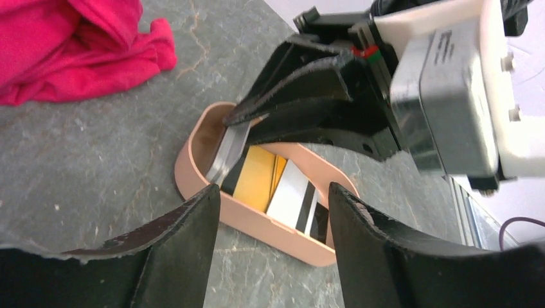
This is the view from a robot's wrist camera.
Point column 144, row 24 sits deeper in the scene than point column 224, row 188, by 3 in.
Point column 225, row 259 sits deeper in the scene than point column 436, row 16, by 5 in.
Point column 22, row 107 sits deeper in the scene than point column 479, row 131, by 4 in.
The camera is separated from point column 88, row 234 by 7 in.
